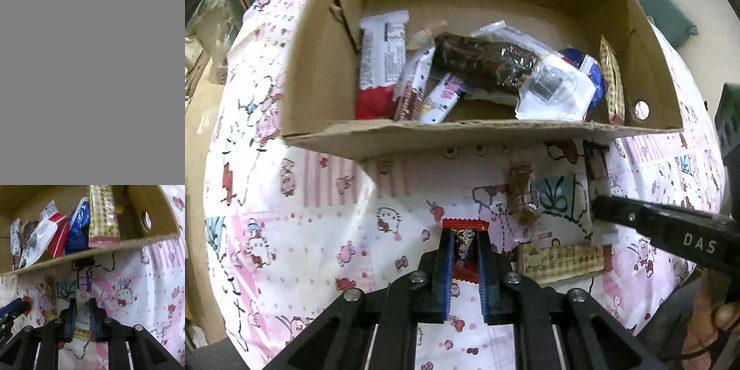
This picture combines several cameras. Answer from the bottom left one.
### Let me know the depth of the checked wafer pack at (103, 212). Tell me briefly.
9.3 centimeters.

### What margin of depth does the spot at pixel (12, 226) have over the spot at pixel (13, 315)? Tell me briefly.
Something like 5.2 centimeters.

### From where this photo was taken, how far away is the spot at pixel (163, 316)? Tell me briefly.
The camera is 11.0 centimeters from the spot at pixel (163, 316).

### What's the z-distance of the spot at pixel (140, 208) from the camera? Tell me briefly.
Close to 8.6 centimeters.

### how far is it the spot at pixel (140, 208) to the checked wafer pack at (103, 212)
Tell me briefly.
Just about 4.5 centimeters.

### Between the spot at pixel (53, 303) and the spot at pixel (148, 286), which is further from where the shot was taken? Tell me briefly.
The spot at pixel (53, 303) sits farther back.

